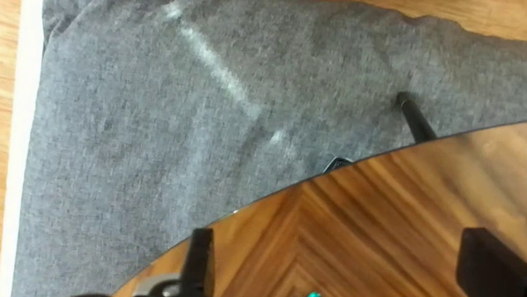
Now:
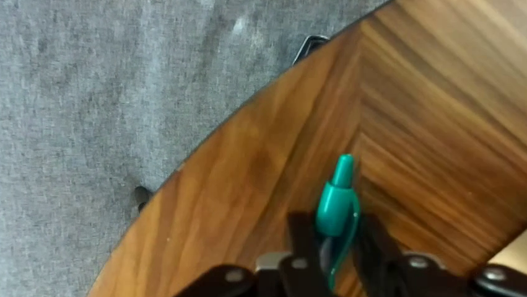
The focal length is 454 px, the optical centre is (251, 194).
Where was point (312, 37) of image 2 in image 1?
[339, 158]
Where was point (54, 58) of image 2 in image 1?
[115, 136]
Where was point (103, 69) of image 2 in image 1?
[153, 153]
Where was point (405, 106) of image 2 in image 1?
[333, 250]
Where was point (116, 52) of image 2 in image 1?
[168, 141]
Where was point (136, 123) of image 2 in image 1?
[171, 203]
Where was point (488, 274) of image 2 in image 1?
on the gripper
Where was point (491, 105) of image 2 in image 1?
[404, 262]
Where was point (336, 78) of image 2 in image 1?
[281, 219]
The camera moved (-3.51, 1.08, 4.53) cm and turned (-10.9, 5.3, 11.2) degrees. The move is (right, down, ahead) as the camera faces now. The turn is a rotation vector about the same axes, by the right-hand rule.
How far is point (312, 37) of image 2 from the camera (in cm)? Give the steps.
In image 1: (339, 158)
Lens distortion: small
Corrected for the turn = (339, 158) rotated by (10.9, -5.3, -11.2) degrees = (281, 57)
Shift in x = 281 - 312 = -31 px
Pixels from centre = 281 - 251 = 30 px
Depth = (focal length * move right - pixels from centre * move ahead) / shift = (454 * (-3.51) - 30 * 4.53) / (-31) = (-1593.54 - 135.9) / (-31) = -1729.44 / (-31) = 55.8 cm
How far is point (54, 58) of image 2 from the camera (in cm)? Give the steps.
In image 1: (115, 136)
Lens distortion: small
Corrected for the turn = (115, 136) rotated by (10.9, -5.3, -11.2) degrees = (43, 76)
Shift in y = 76 - 58 = 18 px
Pixels from centre = 76 - 194 = -118 px
Depth = (focal length * move down - pixels from centre * move ahead) / shift = (454 * 1.08 - (-118) * 4.53) / 18 = (490.32 - (-534.54)) / 18 = 1024.86 / 18 = 56.9 cm
